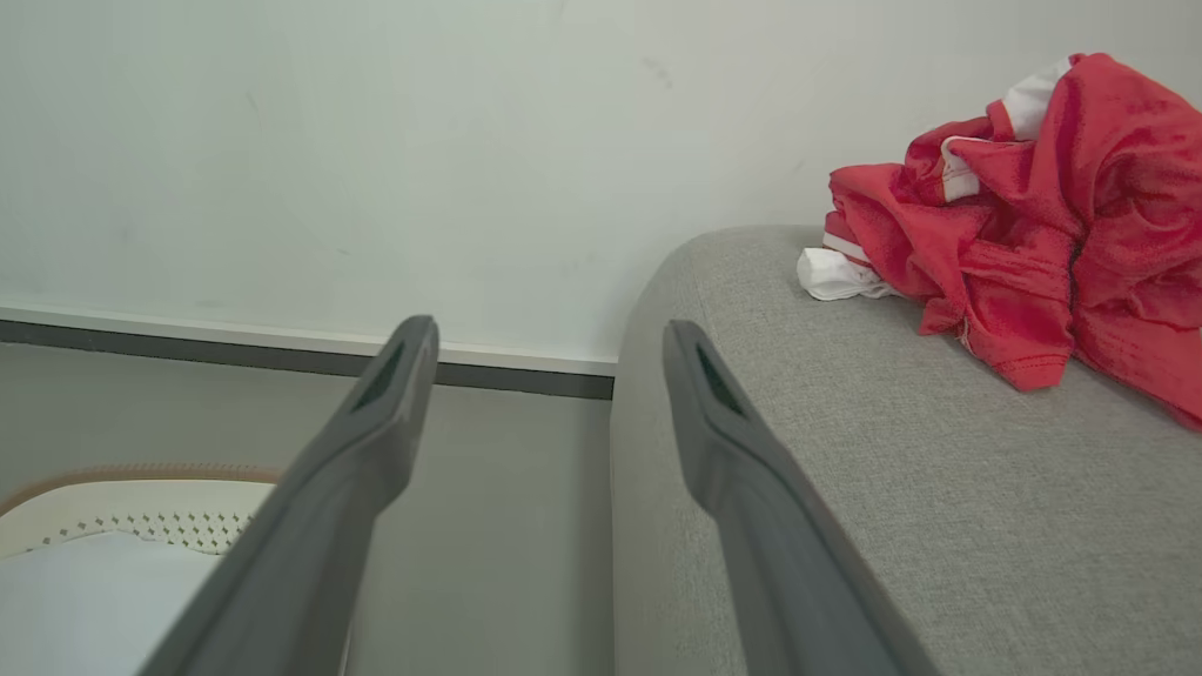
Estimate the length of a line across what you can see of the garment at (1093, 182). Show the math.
Actual size ~ 15.1 cm
Opposite edges: (989, 363), (1152, 81)
Size in pixels = sqrt((1152 - 989)**2 + (363 - 81)**2) = 326 px
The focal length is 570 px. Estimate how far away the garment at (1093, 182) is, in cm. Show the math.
Depth = focal length * actual size / size in pixels = 570 * 15.1 / 326 = 26.4 cm
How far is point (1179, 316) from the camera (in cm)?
26.6
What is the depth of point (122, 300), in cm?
76.9
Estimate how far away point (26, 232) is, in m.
0.721
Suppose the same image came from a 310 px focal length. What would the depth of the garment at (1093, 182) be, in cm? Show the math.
Depth = focal length * actual size / size in pixels = 310 * 15.1 / 326 = 14.4 cm
